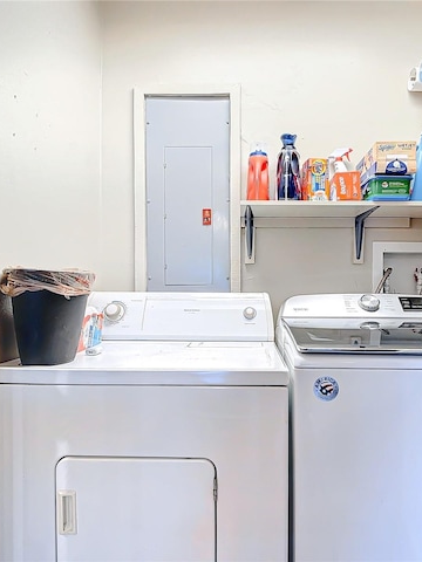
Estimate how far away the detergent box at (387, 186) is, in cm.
172.2
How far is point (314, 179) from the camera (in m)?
1.869
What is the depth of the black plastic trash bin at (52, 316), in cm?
117.7
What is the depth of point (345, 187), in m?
1.770
